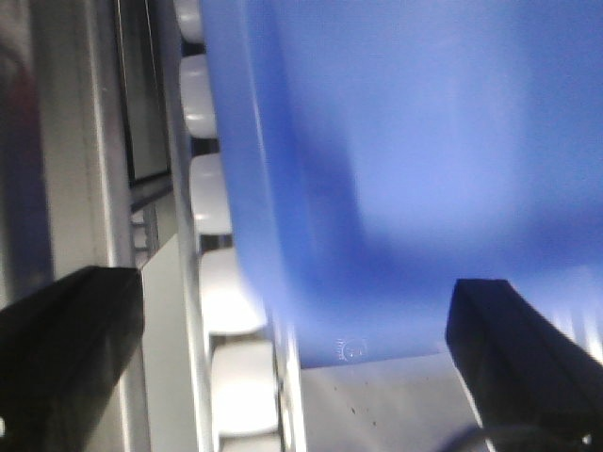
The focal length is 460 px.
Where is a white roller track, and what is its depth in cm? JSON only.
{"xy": [230, 300], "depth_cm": 20.6}
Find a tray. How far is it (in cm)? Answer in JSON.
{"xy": [395, 151], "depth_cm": 21.7}
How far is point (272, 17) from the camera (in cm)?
21.9
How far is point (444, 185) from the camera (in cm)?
21.7
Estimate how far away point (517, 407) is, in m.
0.078
